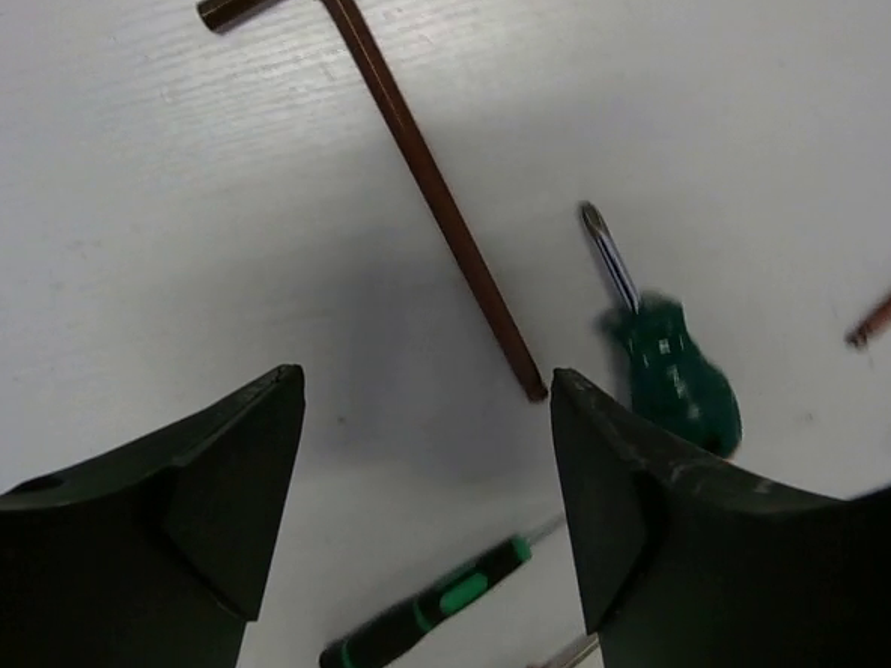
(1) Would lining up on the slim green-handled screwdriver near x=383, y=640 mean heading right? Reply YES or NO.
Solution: NO
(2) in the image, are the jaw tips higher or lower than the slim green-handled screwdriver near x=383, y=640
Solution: higher
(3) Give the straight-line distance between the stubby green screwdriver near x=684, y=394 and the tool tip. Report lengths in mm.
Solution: 88
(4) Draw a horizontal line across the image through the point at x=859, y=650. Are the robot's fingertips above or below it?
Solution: above
